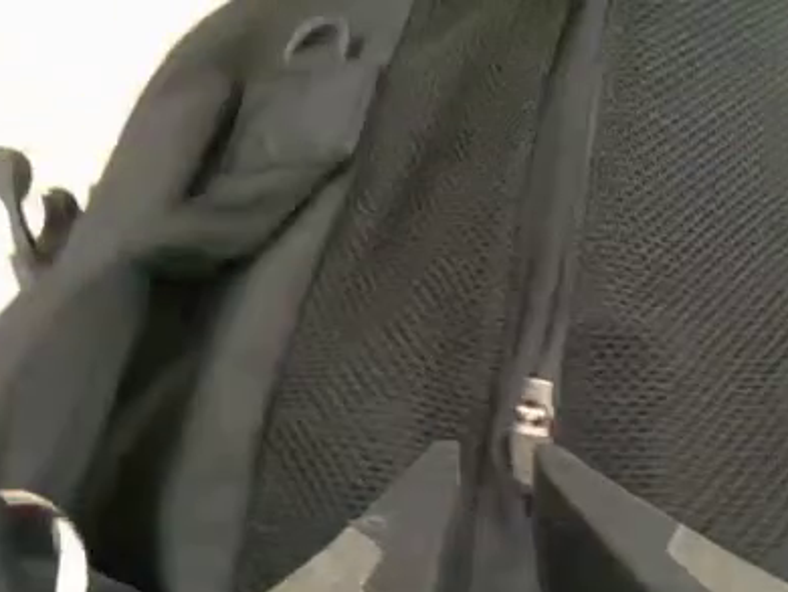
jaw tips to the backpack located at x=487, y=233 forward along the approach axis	4.9 centimetres.
